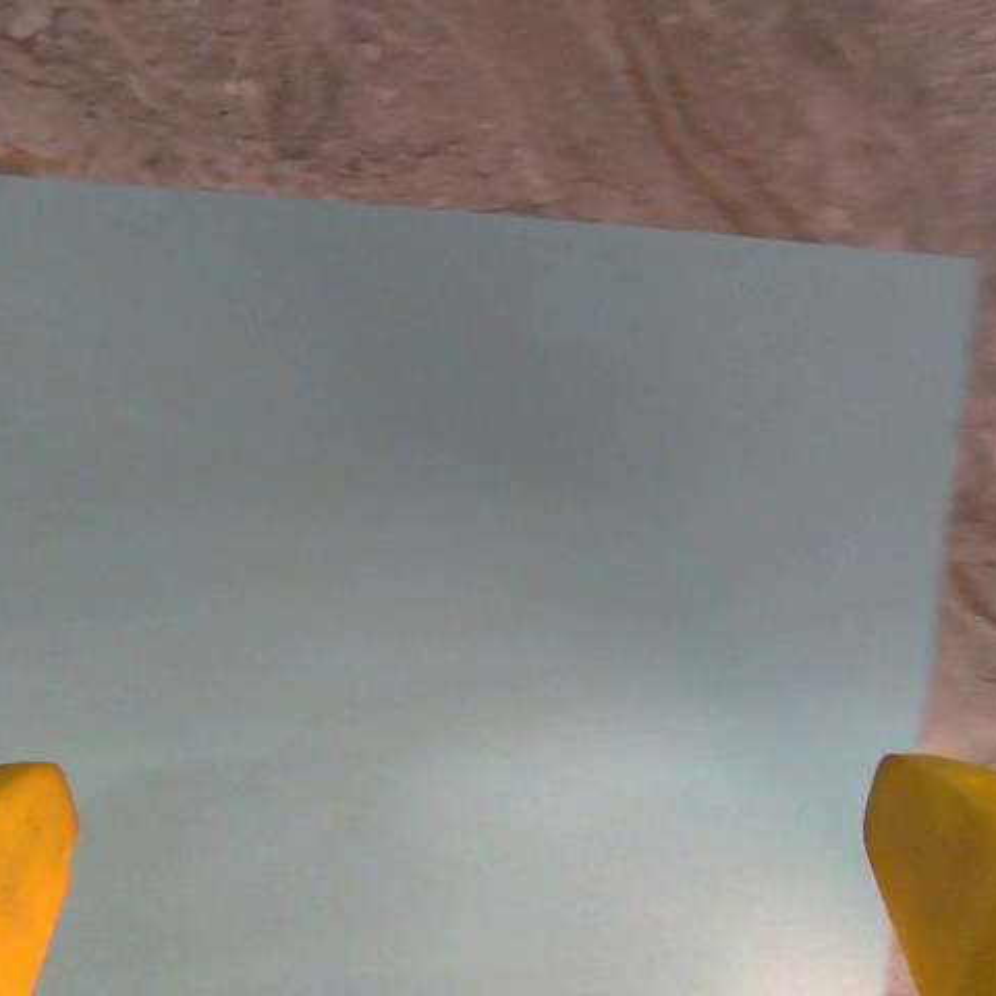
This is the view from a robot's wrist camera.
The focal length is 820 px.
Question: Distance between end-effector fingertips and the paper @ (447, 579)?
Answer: Approximately 61 millimeters.

